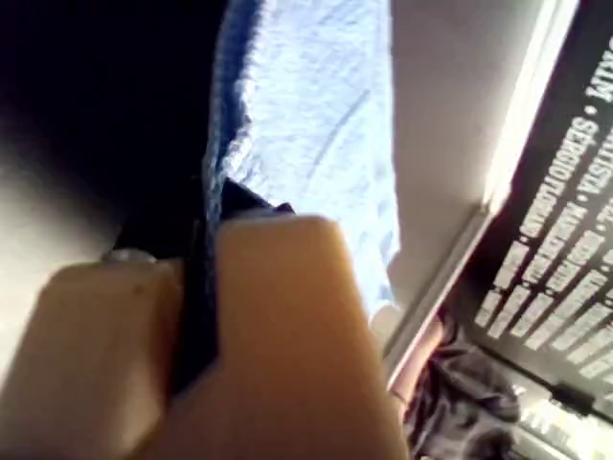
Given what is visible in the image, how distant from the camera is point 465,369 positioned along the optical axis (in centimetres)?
125.5

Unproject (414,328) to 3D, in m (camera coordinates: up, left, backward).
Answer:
(-0.115, -0.166, -0.650)

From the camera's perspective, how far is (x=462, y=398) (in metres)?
1.27

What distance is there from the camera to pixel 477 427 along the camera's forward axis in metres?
1.28

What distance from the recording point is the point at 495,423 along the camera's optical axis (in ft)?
4.20

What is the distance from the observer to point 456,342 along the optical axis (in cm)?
123.5

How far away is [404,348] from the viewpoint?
0.63m

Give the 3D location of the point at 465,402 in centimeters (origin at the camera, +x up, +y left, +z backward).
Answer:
(-41.3, -45.0, -126.5)

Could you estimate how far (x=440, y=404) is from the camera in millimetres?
1244

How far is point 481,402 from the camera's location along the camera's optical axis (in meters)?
1.27
